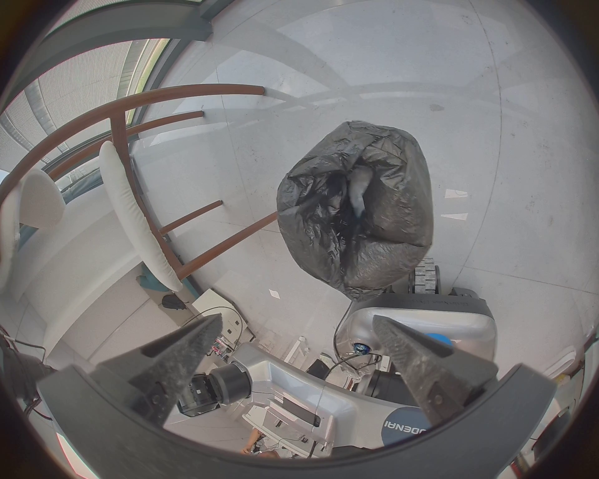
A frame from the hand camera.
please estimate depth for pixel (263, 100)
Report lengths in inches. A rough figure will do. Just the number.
14
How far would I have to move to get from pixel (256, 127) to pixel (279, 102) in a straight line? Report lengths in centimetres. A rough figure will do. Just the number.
11
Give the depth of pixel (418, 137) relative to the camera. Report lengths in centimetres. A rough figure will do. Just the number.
25
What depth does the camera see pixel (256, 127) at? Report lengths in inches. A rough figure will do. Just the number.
16
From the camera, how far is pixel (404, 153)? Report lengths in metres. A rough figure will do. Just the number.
0.14
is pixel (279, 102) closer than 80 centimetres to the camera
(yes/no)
Yes.
